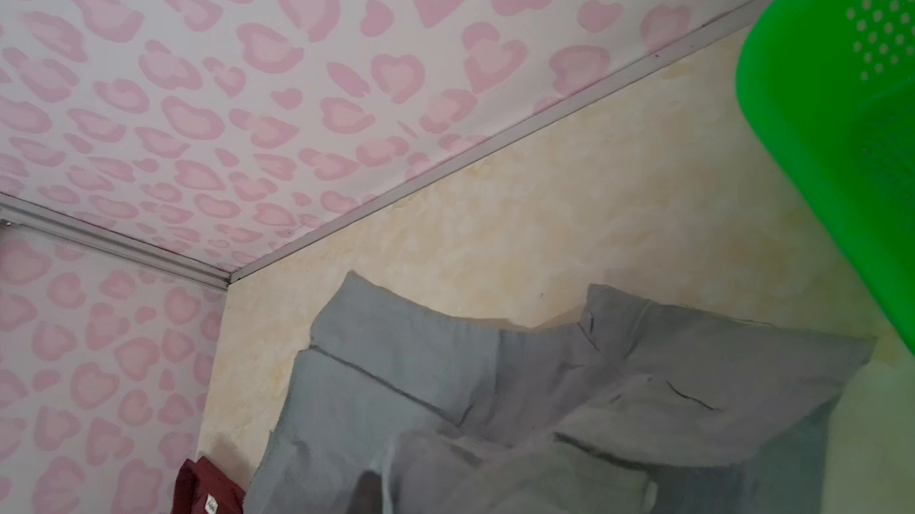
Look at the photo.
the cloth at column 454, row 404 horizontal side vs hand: right
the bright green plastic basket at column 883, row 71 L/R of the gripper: right
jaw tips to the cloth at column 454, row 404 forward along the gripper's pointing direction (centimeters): 25
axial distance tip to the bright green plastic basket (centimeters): 22
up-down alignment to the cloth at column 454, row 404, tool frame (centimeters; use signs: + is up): -23
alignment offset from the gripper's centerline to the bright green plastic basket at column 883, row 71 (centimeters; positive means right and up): (30, 6)
